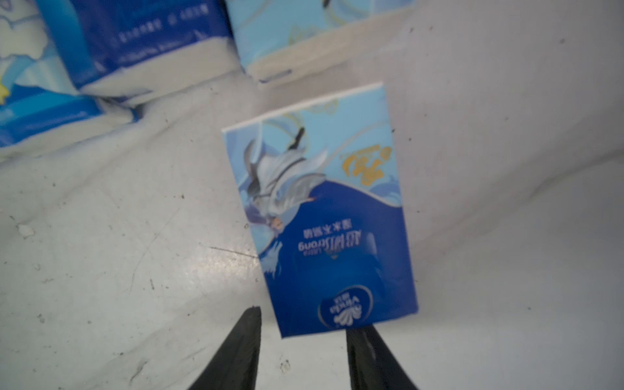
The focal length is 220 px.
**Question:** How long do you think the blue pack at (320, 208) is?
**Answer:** 7.0 cm.

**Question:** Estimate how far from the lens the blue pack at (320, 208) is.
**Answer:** 6.7 cm.

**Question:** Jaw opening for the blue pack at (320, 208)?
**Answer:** 4.8 cm.

